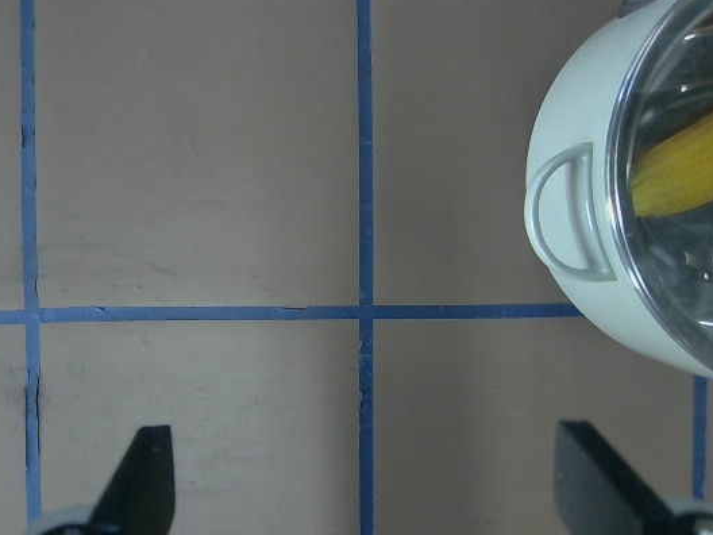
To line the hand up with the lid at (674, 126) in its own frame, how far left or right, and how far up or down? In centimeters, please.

Right by 21.3 centimeters and up by 8.7 centimeters.

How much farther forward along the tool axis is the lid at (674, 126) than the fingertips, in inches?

9.3 inches.

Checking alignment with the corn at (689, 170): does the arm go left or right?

Right.

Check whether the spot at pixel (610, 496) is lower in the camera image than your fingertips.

Yes.

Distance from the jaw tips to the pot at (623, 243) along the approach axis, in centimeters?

15.0 centimeters.

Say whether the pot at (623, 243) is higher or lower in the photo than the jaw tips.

Higher.

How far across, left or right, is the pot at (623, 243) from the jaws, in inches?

Right by 5.6 inches.

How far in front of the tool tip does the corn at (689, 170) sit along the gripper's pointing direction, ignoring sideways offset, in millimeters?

204 millimeters.

